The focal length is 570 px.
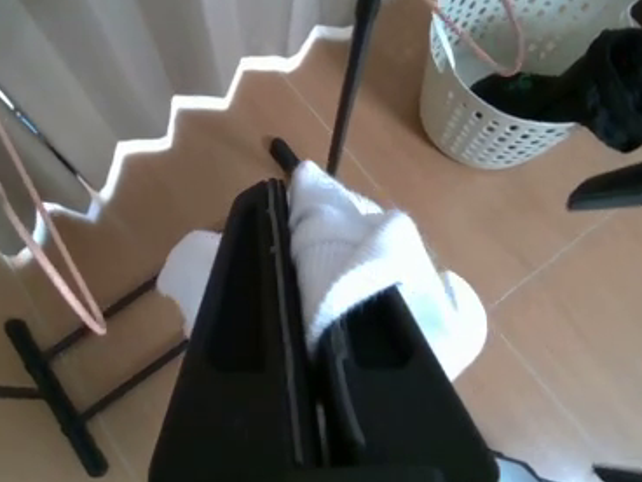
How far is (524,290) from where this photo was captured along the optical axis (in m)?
1.352

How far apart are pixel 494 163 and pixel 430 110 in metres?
0.193

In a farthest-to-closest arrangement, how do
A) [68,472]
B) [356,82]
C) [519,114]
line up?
[519,114], [68,472], [356,82]

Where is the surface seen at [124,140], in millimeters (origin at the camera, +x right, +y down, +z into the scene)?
(-468, -239, 1294)

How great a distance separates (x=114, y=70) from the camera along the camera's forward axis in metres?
1.028

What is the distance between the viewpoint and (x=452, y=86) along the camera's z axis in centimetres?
115.9

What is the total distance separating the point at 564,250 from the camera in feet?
4.544

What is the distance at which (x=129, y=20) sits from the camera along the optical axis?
3.181ft

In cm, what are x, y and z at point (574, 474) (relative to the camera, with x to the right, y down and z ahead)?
(51.0, 47.5, 124.9)

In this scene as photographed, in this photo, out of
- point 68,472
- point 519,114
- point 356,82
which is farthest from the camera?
point 519,114

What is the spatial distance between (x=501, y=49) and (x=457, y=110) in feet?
1.291

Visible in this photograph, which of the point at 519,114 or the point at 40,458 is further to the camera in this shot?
the point at 519,114

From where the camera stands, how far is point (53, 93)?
39.07 inches

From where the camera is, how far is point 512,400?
50.48 inches

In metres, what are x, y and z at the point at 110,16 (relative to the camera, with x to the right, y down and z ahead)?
(-0.360, -0.384, 0.919)

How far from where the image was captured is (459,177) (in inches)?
55.73

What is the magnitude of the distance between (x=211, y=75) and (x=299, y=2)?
10.24 inches

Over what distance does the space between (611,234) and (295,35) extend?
874 mm

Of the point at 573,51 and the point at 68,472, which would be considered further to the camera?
the point at 573,51

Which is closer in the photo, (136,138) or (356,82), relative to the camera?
(356,82)

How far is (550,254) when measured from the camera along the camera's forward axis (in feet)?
4.527

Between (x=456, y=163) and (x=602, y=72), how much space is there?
37.0 centimetres

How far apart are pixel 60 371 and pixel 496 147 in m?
1.082
